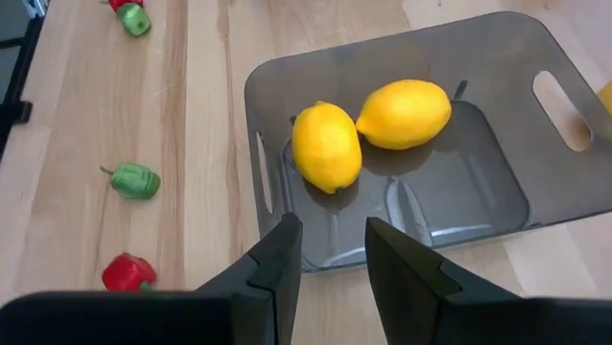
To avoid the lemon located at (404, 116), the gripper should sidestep left.
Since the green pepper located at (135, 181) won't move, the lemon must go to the left in the image to meet it.
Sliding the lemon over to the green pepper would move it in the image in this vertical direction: down.
